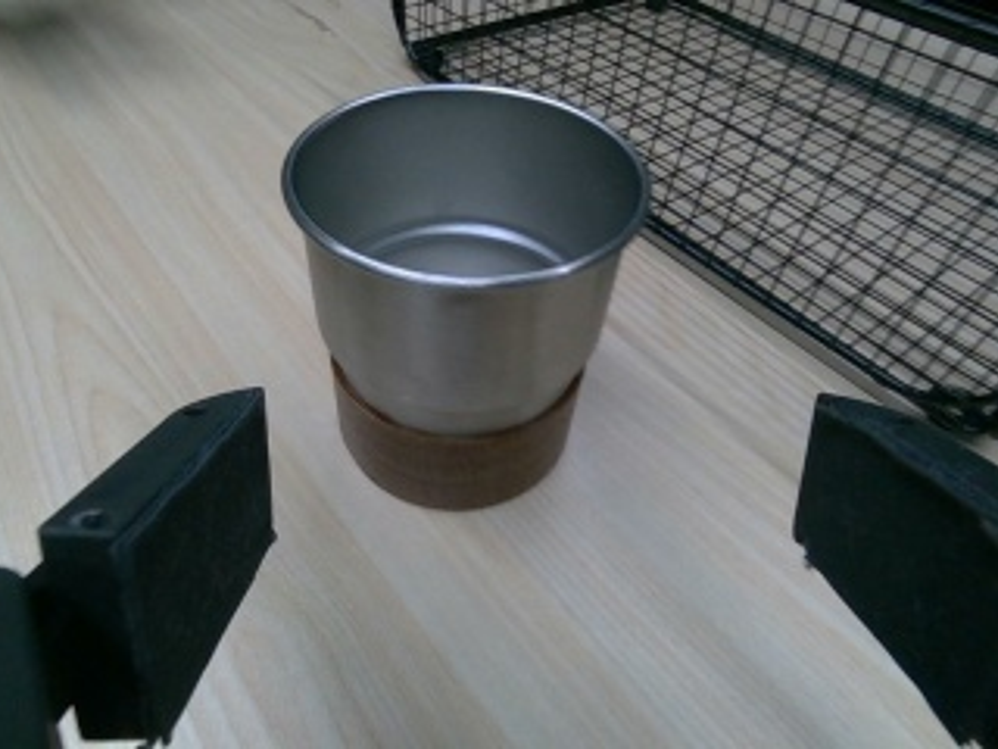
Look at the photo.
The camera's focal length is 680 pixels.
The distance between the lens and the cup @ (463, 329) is 5.0 in.
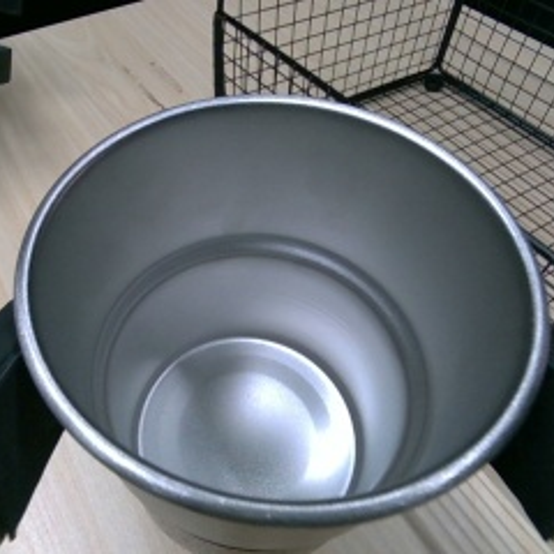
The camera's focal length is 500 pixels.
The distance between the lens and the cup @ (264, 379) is 5.0 in.
